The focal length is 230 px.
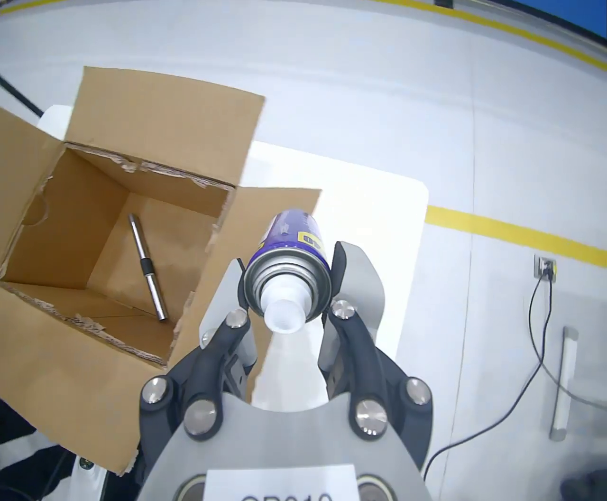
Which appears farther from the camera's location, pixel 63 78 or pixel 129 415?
pixel 63 78

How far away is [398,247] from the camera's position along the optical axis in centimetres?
42.9

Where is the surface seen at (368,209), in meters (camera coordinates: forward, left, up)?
(0.449, -0.141, 0.074)

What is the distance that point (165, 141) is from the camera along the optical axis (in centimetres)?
30.2

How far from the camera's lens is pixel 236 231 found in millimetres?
267

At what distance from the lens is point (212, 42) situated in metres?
1.424

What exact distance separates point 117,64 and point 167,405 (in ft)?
7.129

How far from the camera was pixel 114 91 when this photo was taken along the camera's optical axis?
31.4cm

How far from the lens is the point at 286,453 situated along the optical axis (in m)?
0.050

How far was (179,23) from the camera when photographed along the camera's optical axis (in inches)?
59.12

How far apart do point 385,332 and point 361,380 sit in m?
0.374

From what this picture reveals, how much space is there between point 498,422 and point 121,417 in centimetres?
124.8

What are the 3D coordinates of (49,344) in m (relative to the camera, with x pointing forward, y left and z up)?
(0.251, 0.291, -0.113)

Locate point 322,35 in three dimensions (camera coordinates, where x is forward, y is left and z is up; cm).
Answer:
(140.2, -16.5, 137.1)

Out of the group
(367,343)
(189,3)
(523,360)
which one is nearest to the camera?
(367,343)

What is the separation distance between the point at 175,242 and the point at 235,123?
259mm

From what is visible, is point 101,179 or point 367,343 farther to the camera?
point 101,179

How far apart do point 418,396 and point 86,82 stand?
0.529 m

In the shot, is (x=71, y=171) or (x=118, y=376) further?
(x=71, y=171)

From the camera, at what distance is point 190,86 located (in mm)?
300

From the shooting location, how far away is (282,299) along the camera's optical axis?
91mm

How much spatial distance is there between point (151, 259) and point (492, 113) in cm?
177.0

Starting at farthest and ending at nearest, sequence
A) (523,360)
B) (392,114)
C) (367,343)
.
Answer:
(392,114)
(523,360)
(367,343)
